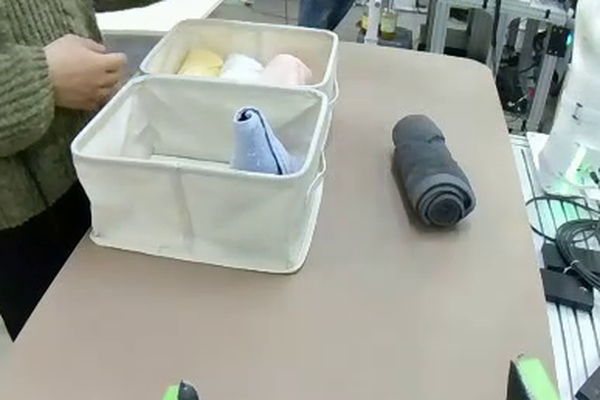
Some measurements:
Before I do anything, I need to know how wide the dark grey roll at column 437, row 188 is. 7.8 centimeters
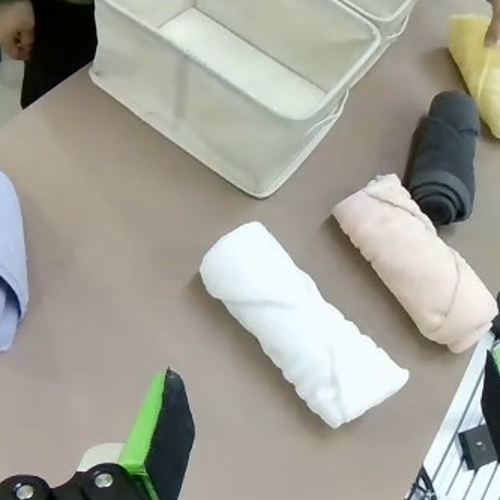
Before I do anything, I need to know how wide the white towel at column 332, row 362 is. 7.1 centimeters
